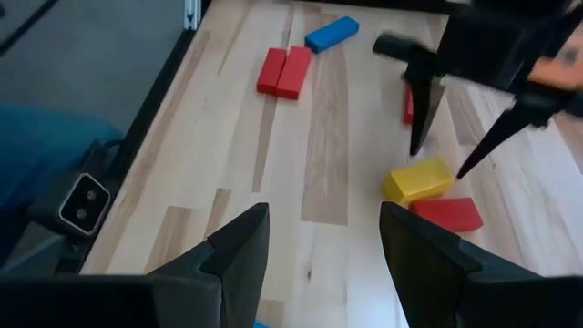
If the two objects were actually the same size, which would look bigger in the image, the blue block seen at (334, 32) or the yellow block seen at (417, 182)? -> the yellow block
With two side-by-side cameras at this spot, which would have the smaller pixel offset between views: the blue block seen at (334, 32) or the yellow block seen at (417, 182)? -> the blue block
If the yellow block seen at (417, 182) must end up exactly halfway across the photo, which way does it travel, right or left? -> left
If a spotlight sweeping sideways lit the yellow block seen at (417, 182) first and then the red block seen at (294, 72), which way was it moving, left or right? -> left
